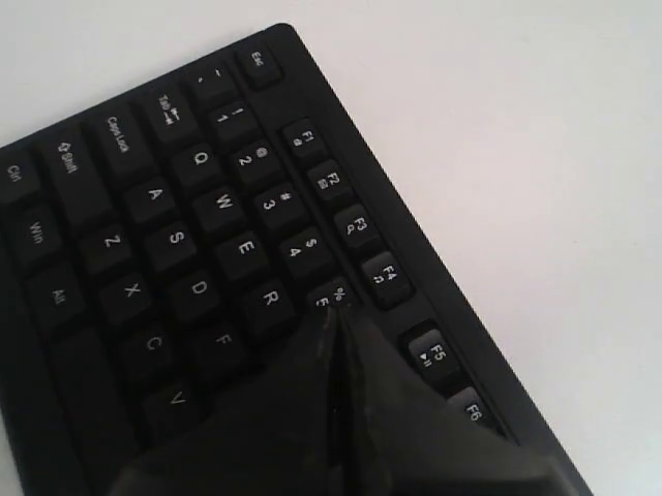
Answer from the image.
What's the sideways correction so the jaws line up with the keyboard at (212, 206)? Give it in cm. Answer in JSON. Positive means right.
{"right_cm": -4.2}
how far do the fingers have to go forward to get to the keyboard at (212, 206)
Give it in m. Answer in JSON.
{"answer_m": 0.069}
